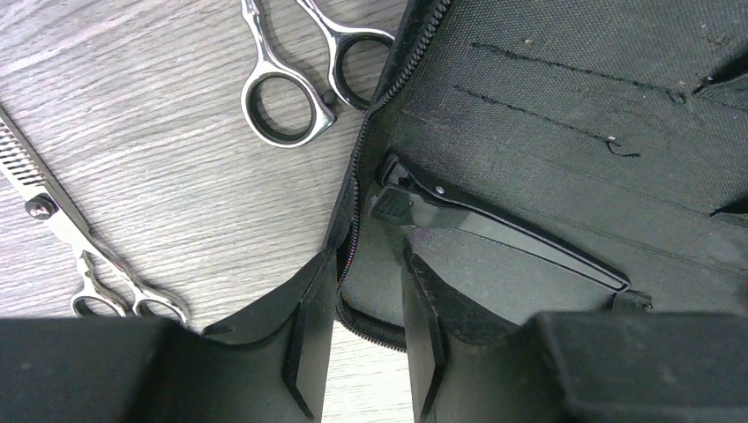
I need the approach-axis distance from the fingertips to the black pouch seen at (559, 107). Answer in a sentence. For the fingertips to be even with the black pouch seen at (559, 107), the arm must advance 1.9 centimetres.
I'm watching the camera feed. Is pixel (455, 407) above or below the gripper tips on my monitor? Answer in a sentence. In the shot, pixel (455, 407) is below the gripper tips.
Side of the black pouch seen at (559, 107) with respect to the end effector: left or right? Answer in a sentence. The lateral correction needed for the black pouch seen at (559, 107) is to the right.
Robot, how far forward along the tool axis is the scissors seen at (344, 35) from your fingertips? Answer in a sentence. To be level with the scissors seen at (344, 35), the gripper must still advance 2.9 centimetres.
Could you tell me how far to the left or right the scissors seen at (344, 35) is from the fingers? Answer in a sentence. Relative to the jaws, the side-to-side position of the scissors seen at (344, 35) is 0.5 centimetres to the left.
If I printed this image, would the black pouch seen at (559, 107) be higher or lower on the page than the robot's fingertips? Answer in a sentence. The black pouch seen at (559, 107) is higher in the image.
